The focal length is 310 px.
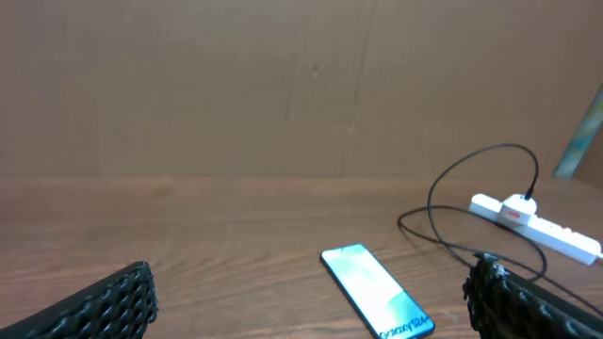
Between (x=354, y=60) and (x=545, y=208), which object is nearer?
(x=354, y=60)

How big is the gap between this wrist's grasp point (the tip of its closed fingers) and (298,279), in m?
0.327

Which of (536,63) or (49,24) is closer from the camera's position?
(49,24)

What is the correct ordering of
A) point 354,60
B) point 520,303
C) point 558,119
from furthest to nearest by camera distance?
point 558,119 > point 354,60 > point 520,303

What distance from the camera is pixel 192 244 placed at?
0.438 m

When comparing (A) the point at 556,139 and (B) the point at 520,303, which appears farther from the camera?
(A) the point at 556,139

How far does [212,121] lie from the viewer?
0.593 metres

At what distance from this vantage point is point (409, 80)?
663mm

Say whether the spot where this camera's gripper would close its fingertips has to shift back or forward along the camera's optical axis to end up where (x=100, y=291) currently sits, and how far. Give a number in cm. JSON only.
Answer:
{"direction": "back", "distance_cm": 2.5}

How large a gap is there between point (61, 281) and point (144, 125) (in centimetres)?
30.0

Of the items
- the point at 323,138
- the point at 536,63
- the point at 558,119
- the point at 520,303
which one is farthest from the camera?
the point at 558,119

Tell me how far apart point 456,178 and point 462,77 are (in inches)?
10.00

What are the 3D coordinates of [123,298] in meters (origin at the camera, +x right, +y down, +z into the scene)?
(-0.045, 0.032, 0.077)

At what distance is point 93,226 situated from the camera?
0.448 metres

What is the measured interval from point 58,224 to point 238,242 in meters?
0.261

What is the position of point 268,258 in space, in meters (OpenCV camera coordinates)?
(-0.049, 0.125, 0.432)

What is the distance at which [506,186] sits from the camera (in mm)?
779

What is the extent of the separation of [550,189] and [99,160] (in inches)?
41.75

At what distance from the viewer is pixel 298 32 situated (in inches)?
22.39

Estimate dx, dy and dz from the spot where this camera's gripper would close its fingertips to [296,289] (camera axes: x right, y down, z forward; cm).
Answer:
(-0.7, 11.7, 29.1)

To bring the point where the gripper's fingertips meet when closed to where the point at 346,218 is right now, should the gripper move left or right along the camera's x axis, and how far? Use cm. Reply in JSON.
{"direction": "right", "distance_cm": 8.0}

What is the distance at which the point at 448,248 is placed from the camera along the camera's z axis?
0.502 metres

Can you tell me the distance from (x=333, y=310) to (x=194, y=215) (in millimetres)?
272

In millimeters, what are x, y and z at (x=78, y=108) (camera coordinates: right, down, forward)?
(-389, -107, 527)

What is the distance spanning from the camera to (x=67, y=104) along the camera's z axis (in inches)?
20.48

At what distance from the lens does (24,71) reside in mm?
487

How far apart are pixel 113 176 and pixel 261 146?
29.1cm
